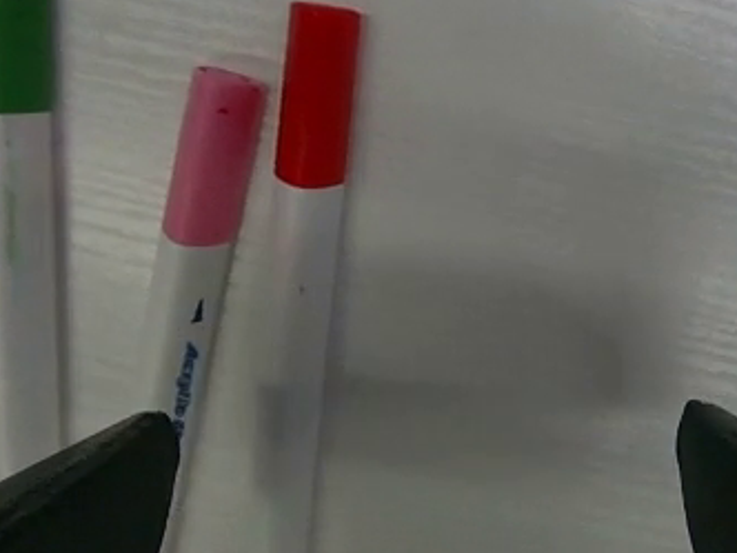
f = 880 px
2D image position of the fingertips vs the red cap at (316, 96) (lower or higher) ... Lower
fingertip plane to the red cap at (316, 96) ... 4cm
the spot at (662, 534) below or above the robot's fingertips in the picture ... Below
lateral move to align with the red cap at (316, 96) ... Left: 2cm
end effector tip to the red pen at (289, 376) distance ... 4cm
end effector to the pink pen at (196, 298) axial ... 3cm
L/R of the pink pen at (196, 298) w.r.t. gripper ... Left
